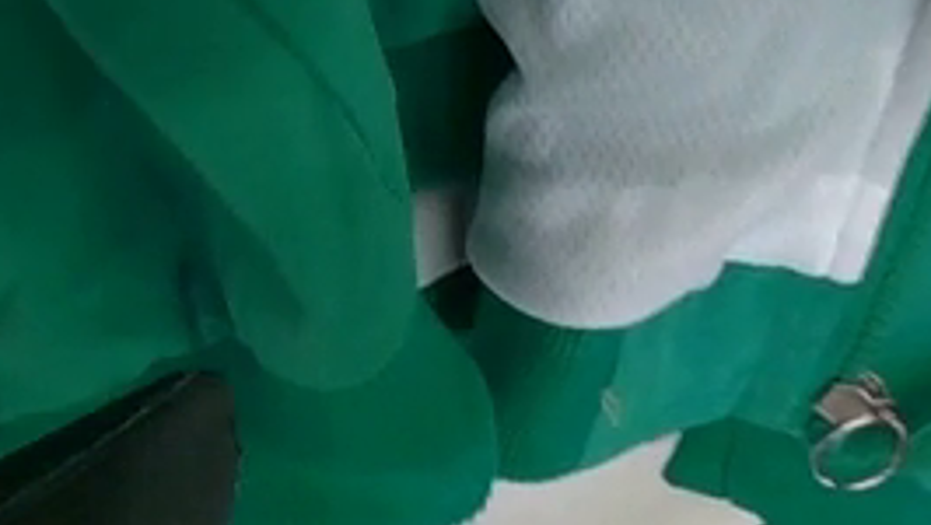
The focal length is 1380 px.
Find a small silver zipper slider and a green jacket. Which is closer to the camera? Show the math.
Small silver zipper slider: pixel (859, 411), depth: about 28.1 cm
Green jacket: pixel (12, 85), depth: about 16.5 cm
Depths: 16.5 < 28.1
Answer: green jacket
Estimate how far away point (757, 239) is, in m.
0.243
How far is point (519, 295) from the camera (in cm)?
22.5
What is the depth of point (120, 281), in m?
0.184
